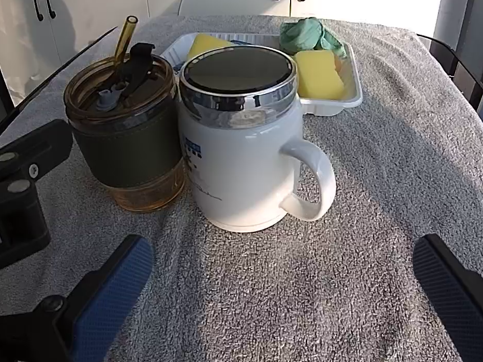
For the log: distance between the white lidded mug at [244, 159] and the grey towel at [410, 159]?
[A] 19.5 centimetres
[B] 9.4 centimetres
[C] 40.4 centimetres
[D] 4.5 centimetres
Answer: A
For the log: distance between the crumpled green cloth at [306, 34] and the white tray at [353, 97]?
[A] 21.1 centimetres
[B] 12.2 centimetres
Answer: B
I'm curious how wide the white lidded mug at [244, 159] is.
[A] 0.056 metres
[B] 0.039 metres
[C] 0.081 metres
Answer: C
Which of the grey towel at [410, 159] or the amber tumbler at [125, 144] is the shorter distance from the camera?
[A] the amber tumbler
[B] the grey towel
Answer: A
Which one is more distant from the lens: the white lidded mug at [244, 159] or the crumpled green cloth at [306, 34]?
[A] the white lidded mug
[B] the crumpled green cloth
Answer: B
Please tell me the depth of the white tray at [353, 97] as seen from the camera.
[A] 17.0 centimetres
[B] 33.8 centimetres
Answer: B
